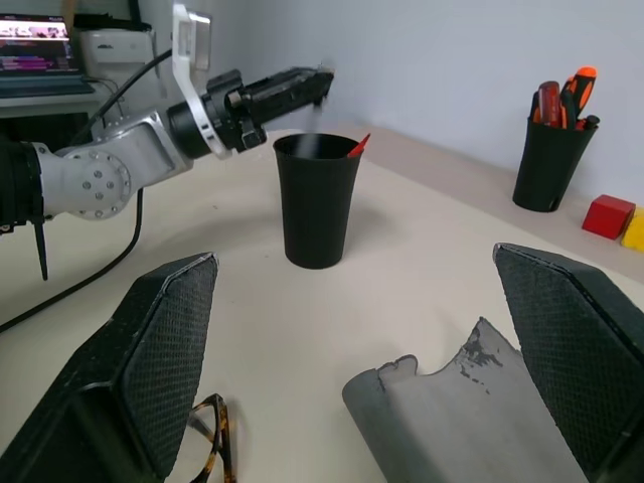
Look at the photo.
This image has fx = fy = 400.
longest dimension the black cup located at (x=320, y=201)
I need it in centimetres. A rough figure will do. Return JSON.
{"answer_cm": 13}
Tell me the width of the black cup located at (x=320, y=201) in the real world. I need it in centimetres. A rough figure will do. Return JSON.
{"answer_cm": 6}
